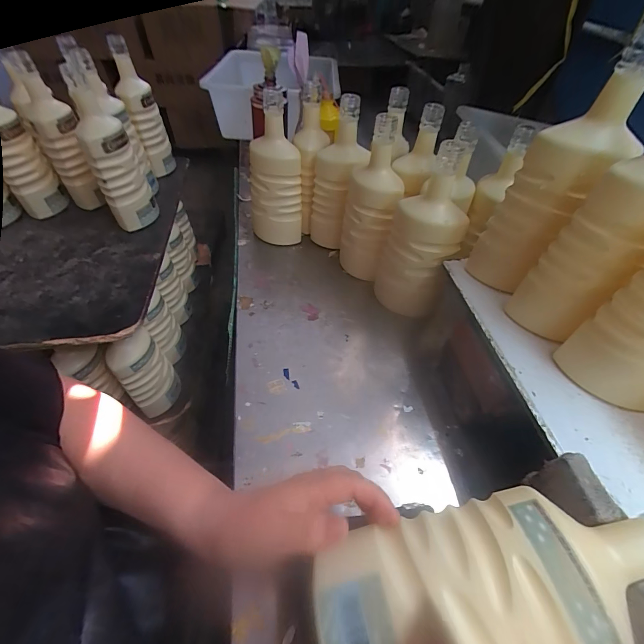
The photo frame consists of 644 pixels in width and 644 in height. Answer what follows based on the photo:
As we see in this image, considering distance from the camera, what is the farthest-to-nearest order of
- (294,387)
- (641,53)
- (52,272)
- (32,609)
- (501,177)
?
(52,272) → (501,177) → (294,387) → (641,53) → (32,609)

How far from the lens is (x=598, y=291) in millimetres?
324

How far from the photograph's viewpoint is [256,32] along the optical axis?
112.7 cm

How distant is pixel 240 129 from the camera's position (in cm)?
80.2

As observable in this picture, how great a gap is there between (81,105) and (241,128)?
0.383 meters

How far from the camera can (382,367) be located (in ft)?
1.607

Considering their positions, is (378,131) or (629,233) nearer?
(629,233)

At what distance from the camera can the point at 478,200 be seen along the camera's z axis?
0.519 meters

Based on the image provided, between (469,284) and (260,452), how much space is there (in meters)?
0.338

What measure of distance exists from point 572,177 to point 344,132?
34.0 cm

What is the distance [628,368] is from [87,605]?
44.8 centimetres

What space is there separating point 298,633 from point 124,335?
1.343ft

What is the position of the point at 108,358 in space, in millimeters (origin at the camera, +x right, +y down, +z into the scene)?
(-351, 59, 551)

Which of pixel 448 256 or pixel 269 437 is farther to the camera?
pixel 448 256

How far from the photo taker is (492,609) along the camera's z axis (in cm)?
19.3

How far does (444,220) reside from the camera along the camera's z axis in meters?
0.436

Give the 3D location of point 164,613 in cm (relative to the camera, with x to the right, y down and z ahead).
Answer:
(-12.7, 23.5, 27.0)

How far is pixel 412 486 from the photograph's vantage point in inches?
14.98

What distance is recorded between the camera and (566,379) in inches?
13.48

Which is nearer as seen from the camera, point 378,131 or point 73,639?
point 73,639

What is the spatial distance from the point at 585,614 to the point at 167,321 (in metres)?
0.717

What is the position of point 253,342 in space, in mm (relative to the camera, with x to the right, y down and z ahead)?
(-101, 30, 499)

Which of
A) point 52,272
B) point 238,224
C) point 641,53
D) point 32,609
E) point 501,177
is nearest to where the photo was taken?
point 32,609
